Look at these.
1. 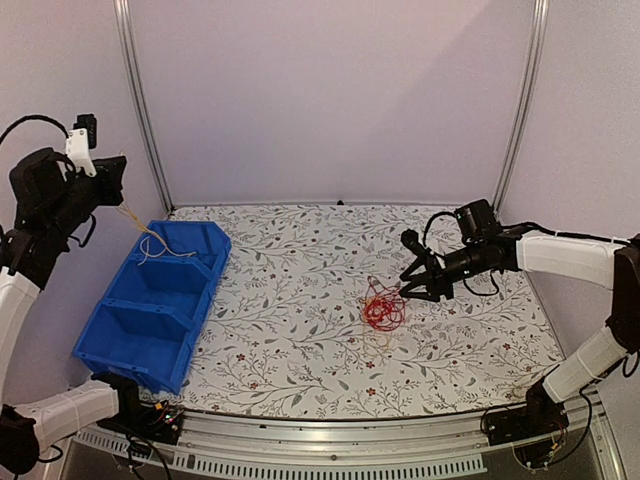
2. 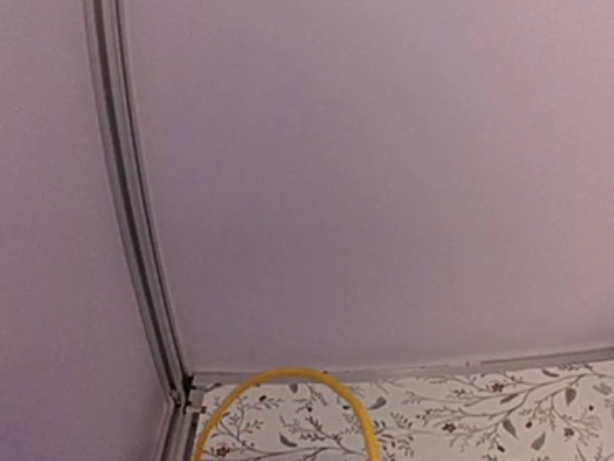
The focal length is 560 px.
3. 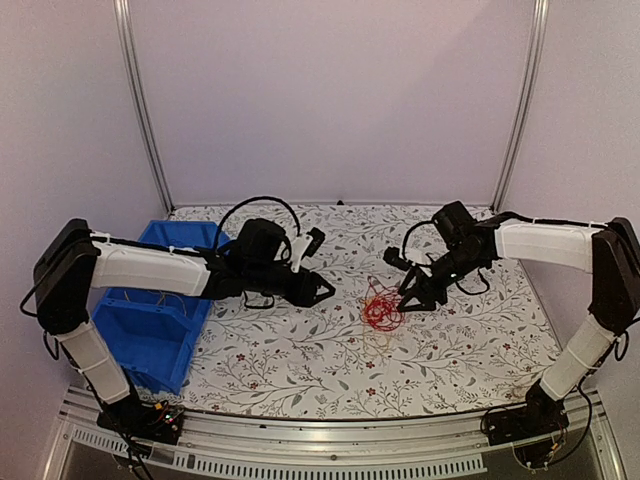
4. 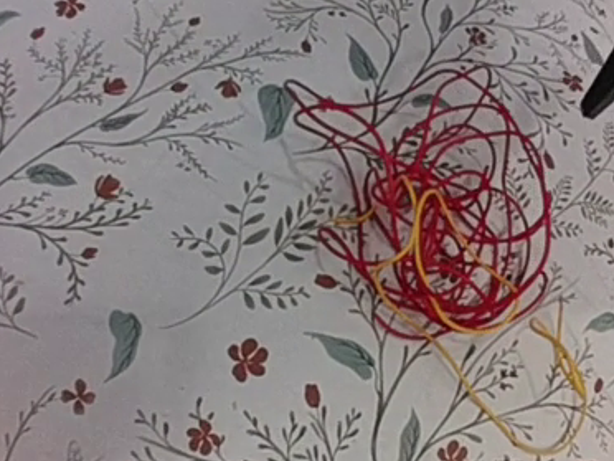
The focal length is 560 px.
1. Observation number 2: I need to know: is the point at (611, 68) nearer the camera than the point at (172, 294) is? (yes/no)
Yes.
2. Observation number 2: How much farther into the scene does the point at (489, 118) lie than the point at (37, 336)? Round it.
About 14 cm.
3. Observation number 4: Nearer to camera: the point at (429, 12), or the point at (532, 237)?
The point at (532, 237).
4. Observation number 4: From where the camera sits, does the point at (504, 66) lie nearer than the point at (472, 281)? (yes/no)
No.
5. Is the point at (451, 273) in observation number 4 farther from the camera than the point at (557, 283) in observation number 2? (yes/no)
No.
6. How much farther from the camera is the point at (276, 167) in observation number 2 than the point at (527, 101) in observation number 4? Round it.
27 cm.
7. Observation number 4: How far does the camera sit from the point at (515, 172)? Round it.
About 29 cm.
